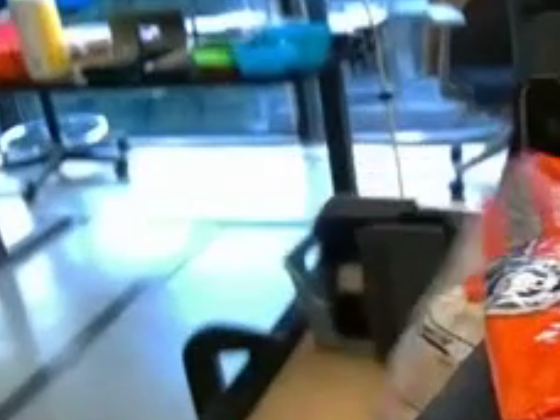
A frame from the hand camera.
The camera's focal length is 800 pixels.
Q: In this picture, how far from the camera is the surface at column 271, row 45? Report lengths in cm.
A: 208.1 cm
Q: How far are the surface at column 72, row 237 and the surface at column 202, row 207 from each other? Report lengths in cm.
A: 48.6 cm
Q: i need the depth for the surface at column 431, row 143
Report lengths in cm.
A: 306.7 cm
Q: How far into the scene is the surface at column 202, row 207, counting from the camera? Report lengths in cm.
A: 333.6 cm
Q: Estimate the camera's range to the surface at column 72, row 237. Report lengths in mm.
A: 3273 mm
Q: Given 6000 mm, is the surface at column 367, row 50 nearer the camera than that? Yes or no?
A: Yes
